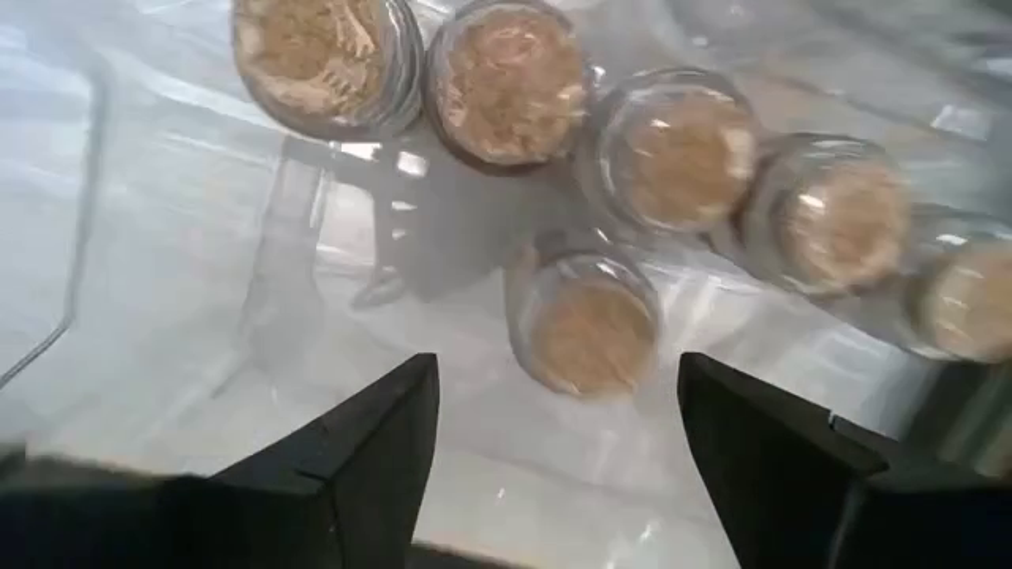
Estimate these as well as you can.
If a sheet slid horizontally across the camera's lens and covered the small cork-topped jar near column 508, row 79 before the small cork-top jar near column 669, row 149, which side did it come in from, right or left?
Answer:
Left
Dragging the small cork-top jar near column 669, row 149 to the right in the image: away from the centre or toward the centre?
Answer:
Away from the centre
